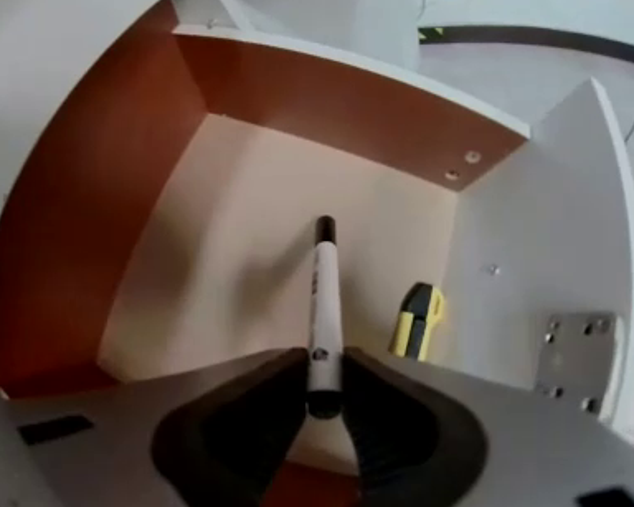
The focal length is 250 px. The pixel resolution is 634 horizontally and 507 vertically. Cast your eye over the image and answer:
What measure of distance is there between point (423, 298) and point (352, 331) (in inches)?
2.41

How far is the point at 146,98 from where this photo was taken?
0.448ft

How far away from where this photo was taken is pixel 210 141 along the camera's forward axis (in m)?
0.209

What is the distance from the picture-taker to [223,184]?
0.204 metres

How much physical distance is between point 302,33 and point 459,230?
72.9cm

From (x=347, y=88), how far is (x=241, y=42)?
0.076 meters

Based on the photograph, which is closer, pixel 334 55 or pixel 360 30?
pixel 334 55

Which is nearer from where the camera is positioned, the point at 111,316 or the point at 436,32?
the point at 111,316

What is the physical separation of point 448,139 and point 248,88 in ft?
0.510

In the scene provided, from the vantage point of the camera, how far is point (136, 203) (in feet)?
0.580

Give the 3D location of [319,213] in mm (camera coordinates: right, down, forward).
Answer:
(2, -32, 201)

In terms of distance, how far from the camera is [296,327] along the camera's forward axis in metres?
0.189

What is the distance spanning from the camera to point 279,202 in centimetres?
20.2

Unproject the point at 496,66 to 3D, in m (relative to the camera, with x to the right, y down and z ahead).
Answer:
(0.692, -0.701, 0.666)

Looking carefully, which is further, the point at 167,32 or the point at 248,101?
the point at 248,101

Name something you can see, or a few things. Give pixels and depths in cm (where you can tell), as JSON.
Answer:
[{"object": "open drawer", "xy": [119, 210], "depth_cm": 16.2}, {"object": "marker pen", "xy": [324, 303]}]

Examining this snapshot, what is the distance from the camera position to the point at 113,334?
0.184 meters

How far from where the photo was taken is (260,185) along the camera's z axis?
204mm
